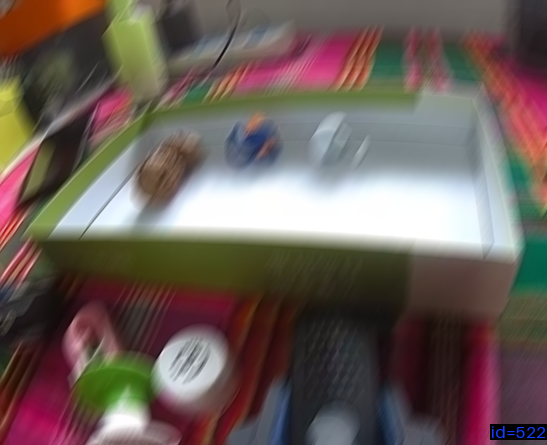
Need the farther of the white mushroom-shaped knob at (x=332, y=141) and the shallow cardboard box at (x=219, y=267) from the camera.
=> The white mushroom-shaped knob is the more distant one.
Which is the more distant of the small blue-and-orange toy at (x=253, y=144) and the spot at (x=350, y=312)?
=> The small blue-and-orange toy at (x=253, y=144), by depth.
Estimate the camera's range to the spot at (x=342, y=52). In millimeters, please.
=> The depth is 434 mm.
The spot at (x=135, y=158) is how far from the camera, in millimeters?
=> Estimated at 283 mm.
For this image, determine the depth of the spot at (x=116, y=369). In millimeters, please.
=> It's roughly 117 mm from the lens.
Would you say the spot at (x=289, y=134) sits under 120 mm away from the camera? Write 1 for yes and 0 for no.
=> 0
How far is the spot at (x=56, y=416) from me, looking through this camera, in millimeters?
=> I'd estimate 139 mm.
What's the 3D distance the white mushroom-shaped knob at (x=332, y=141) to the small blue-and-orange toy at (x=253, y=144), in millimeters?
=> About 52 mm apart.
